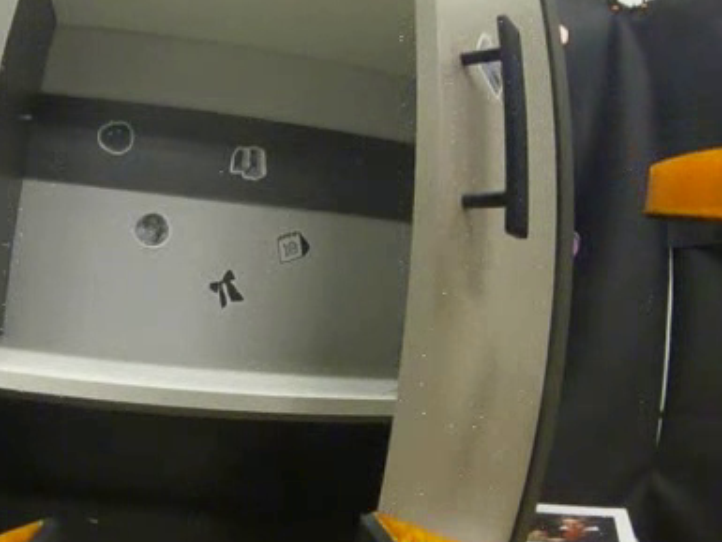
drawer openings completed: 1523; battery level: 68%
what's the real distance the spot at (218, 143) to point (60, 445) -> 43.2 cm.
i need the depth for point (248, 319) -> 67.2 cm.
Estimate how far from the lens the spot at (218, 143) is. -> 65.8 cm.
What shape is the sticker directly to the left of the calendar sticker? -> It is round.
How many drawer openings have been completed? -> 1523 drawer openings have been completed.
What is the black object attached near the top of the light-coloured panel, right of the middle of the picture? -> It is a handle.
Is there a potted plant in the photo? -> No, there isn't.
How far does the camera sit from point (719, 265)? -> 113.3 cm.
